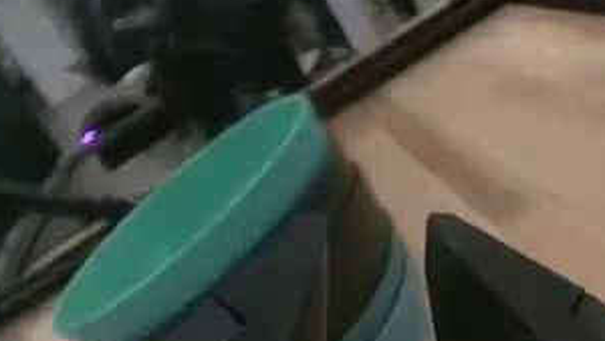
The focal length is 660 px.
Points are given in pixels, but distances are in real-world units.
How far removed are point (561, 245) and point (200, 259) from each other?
229 millimetres

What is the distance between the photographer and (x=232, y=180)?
0.351m

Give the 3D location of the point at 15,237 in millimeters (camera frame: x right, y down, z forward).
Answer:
(-358, 82, 824)

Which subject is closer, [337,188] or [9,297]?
[337,188]

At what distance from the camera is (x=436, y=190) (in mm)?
496

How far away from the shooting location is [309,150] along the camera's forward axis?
0.873 feet

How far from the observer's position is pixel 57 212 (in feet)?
2.452

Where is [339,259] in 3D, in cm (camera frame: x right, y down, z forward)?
(1.5, 3.6, 27.0)

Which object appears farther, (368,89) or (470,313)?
(368,89)

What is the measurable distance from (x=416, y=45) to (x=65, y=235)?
50.0 centimetres

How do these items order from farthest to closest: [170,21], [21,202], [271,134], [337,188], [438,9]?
[438,9] → [21,202] → [170,21] → [271,134] → [337,188]

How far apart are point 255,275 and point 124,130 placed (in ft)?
3.386

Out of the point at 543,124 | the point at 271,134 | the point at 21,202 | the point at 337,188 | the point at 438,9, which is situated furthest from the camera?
the point at 438,9

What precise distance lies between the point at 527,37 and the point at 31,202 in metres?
0.563

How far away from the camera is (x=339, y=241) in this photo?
271mm

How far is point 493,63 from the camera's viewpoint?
640 mm

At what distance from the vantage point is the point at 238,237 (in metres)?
0.242

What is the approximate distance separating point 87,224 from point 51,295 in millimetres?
103

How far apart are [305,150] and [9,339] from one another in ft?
1.945

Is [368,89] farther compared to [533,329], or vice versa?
[368,89]

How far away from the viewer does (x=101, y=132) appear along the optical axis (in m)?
1.082

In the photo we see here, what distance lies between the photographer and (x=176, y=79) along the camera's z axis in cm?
71.2

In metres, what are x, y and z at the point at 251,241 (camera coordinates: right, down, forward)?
(-0.019, 0.026, 0.245)
